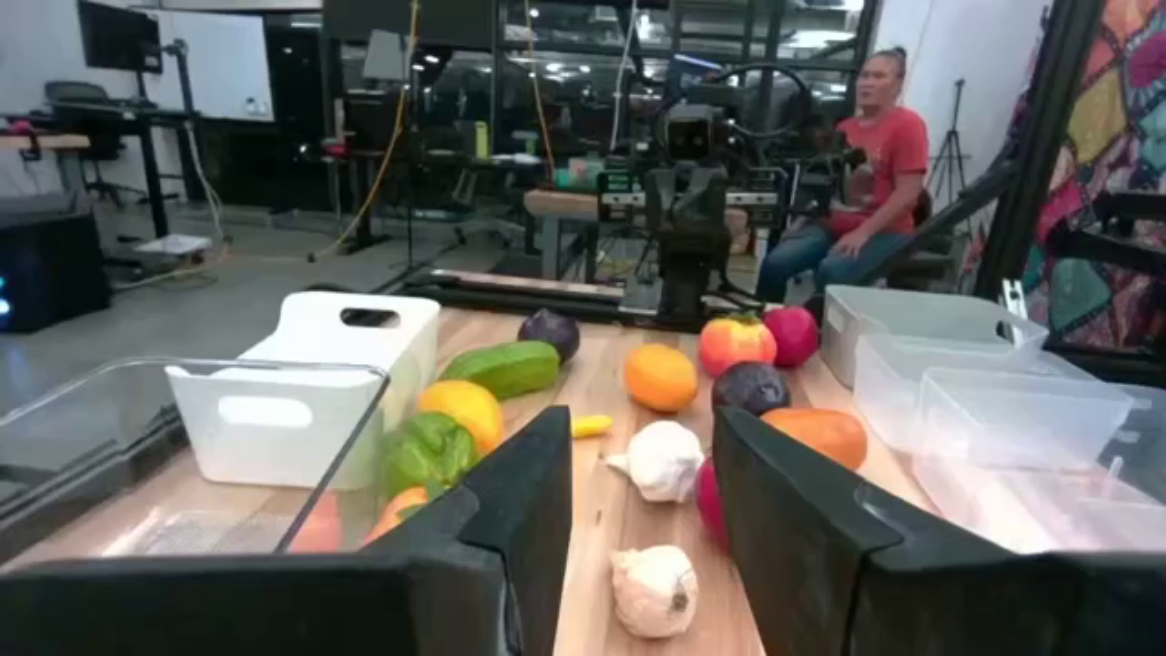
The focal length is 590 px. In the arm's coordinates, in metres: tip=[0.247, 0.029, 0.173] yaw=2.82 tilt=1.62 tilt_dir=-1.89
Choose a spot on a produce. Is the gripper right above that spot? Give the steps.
Produce: pixel (653, 574)
Spot straight below the gripper: below the image
Offset right in the image ≈ 0.034 m
Offset up in the image ≈ 0.149 m
Image right, in the arm's axes = (cos(yaw), sin(yaw)) = (cos(2.82), sin(2.82)) = (-0.949, 0.316)
Image up, in the arm's axes = (-sin(yaw), cos(yaw)) = (-0.316, -0.949)
Move = offset right * image right + offset up * image up = 0.034 * (-0.949, 0.316) + 0.149 * (-0.316, -0.949) = (-0.079, -0.131) m
Target = tip + move = (0.247, 0.029) + (-0.079, -0.131) = (0.168, -0.102) m
Length of the move = sqrt((-0.079)^2 + (-0.131)^2) = 0.153 m
Lined up (within 0.02 m)? 0.153 >= 0.02, so no
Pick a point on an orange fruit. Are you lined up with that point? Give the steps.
Orange fruit: pixel (463, 399)
Spot straight below the gripper: below the image
Offset right in the image ≈ -0.095 m
Offset up in the image ≈ 0.307 m
Image right, in the arm's axes = (cos(yaw), sin(yaw)) = (cos(2.82), sin(2.82)) = (-0.949, 0.316)
Image up, in the arm's axes = (-sin(yaw), cos(yaw)) = (-0.316, -0.949)
Move = offset right * image right + offset up * image up = -0.095 * (-0.949, 0.316) + 0.307 * (-0.316, -0.949) = (-0.007, -0.321) m
Target = tip + move = (0.247, 0.029) + (-0.007, -0.321) = (0.240, -0.292) m
Length of the move = sqrt((-0.007)^2 + (-0.321)^2) = 0.321 m
Lined up (within 0.02 m)? 0.321 >= 0.02, so no
